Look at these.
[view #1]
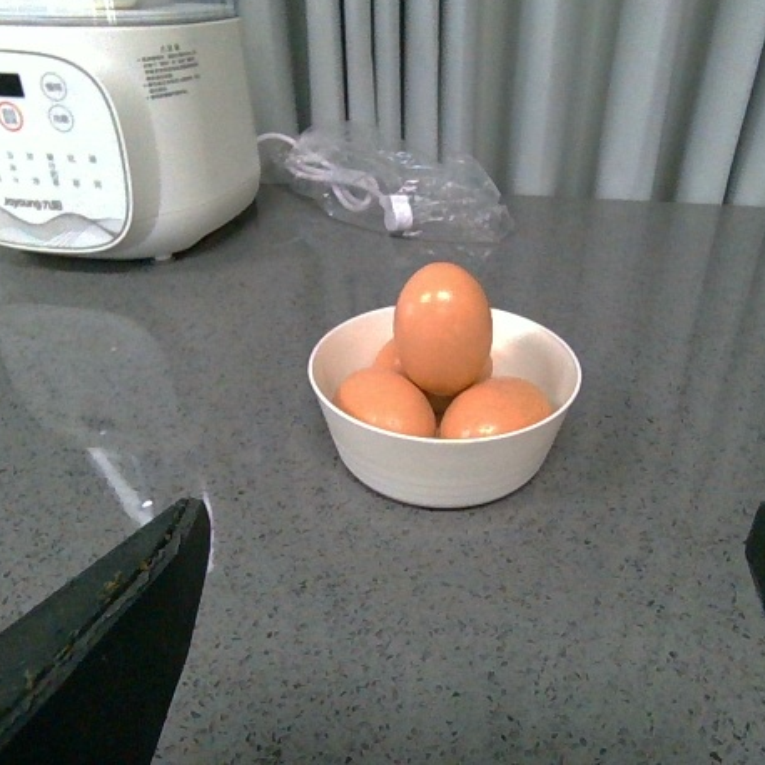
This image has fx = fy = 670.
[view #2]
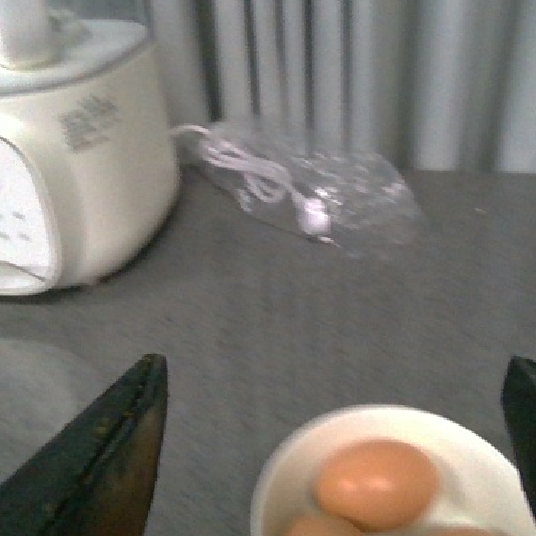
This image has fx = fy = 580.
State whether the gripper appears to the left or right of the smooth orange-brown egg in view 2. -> left
